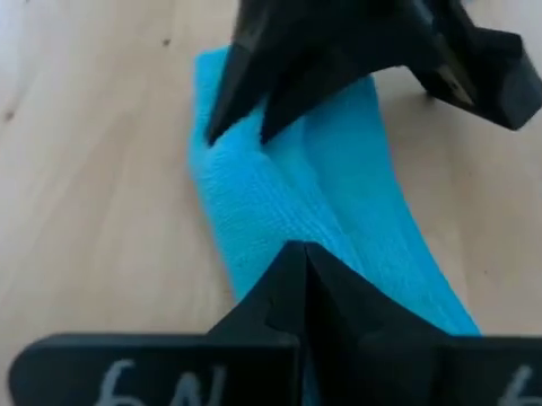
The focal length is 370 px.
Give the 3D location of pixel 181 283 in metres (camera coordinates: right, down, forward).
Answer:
(-0.032, 0.029, 0.131)

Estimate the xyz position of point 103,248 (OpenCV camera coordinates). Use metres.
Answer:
(-0.061, 0.017, 0.133)

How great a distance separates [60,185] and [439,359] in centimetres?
14.5

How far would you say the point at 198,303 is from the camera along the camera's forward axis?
12.9 cm

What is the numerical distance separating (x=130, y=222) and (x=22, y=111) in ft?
0.232

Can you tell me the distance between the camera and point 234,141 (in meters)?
0.138

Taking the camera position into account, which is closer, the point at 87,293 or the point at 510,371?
the point at 510,371

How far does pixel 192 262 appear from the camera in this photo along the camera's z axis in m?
0.135

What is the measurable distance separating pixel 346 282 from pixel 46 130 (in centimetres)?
13.9

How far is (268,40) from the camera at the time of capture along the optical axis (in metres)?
0.122

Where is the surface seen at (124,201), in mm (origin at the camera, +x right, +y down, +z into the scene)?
(-57, -1, 142)

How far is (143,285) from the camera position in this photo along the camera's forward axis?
12.9cm

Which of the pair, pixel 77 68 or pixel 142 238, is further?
pixel 77 68

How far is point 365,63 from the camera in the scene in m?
0.133

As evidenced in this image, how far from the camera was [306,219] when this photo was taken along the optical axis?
0.437 ft

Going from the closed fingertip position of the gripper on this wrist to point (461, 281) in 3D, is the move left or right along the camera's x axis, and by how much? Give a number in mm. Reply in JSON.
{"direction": "right", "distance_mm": 69}

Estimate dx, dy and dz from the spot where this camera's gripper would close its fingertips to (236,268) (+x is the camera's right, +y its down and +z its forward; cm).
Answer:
(-2.2, 0.4, 1.9)

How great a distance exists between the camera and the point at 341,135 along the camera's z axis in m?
0.165

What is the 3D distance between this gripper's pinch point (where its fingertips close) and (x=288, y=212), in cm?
2.7

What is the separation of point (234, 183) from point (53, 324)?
7.6 centimetres

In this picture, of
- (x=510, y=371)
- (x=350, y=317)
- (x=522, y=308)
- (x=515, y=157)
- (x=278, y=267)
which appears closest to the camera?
(x=510, y=371)

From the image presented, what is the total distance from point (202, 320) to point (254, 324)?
72mm

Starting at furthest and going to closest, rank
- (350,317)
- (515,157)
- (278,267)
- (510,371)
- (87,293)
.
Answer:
(515,157), (87,293), (278,267), (350,317), (510,371)

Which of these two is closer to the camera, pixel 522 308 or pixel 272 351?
pixel 272 351

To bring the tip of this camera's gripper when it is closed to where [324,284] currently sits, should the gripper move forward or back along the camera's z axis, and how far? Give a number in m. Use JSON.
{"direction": "back", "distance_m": 0.031}

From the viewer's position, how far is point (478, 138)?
0.616 ft

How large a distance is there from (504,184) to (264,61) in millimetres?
132
